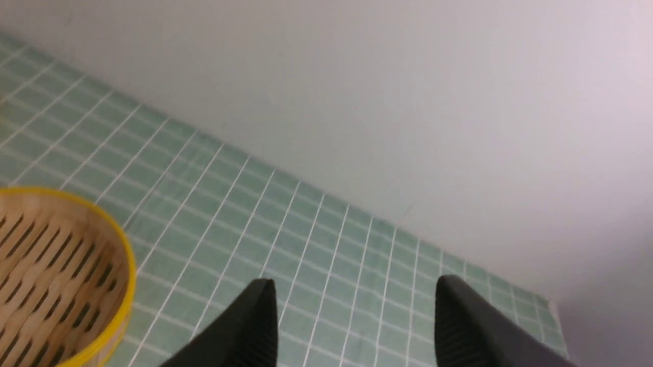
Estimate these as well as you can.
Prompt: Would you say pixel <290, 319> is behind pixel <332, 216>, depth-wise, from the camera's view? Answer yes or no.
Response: no

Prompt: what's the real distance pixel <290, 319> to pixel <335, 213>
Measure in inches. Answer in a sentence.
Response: The Euclidean distance from pixel <290, 319> to pixel <335, 213> measures 8.6 inches.

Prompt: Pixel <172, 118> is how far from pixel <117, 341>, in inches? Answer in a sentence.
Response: A straight line from pixel <117, 341> to pixel <172, 118> would be 15.1 inches long.

